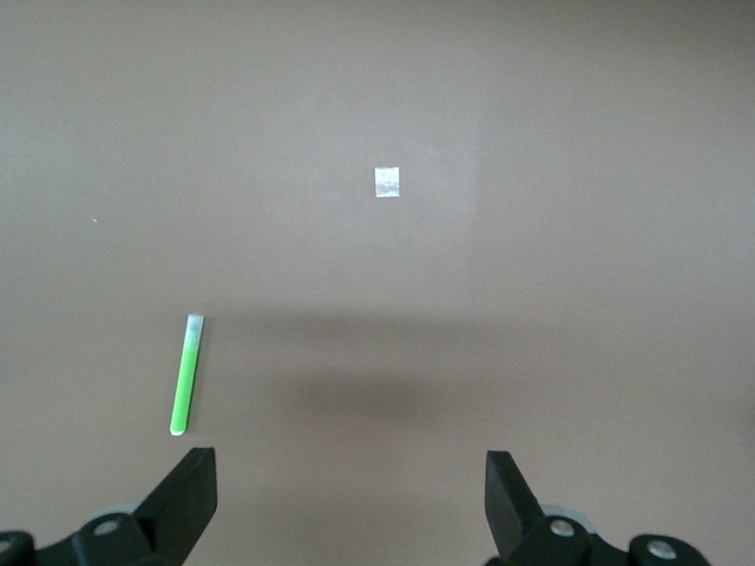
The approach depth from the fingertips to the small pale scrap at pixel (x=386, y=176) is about 32 centimetres.
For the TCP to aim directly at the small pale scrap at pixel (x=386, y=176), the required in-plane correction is 1 centimetre right and 15 centimetres up.
